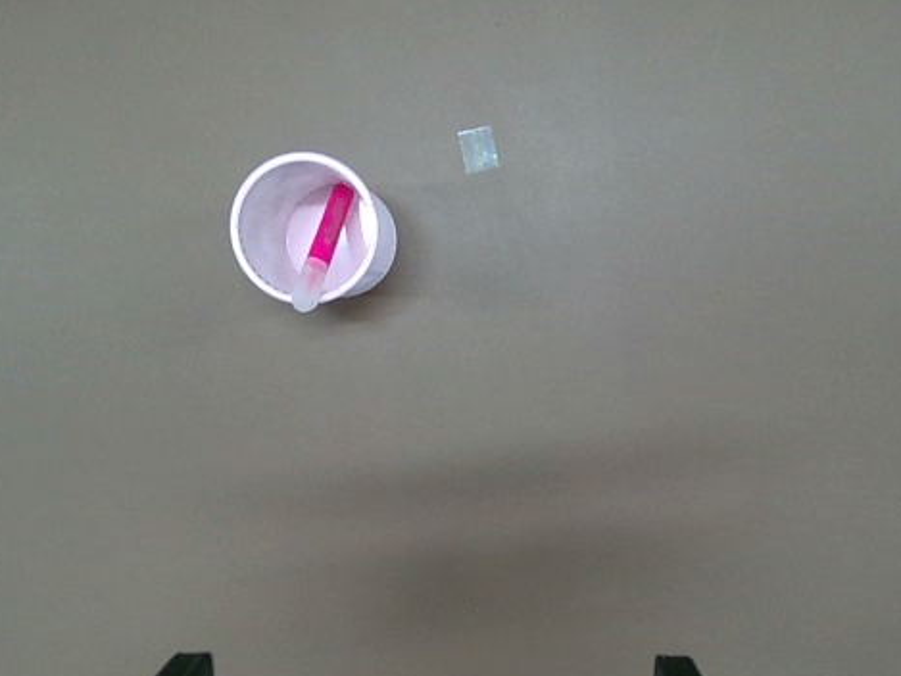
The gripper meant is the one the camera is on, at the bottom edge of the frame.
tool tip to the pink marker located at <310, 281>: 36.0 centimeters
